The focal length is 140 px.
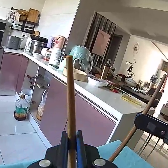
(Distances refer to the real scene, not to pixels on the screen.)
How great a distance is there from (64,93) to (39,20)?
204.6cm

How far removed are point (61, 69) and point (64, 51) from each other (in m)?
0.407

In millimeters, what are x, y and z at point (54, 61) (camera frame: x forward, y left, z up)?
(1741, 371, 288)

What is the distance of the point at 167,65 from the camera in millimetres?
5640

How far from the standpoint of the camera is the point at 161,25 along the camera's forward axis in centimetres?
281.6

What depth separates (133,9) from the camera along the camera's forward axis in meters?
2.364

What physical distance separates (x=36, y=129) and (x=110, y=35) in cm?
337.9

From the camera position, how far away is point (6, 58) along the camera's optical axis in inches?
76.53

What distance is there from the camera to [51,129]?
130.9 centimetres

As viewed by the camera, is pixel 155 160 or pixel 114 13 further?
pixel 114 13

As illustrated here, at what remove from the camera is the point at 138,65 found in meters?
5.166

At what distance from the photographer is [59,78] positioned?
1.263 m

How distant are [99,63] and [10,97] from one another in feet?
8.700

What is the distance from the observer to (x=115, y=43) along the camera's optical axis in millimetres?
4345

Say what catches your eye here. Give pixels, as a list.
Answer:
- light wooden chopstick (70, 93)

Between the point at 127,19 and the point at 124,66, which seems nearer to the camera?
the point at 127,19

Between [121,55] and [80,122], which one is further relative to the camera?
[121,55]

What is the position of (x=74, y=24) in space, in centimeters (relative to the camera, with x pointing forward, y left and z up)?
(173.3, 10.6, 78.0)
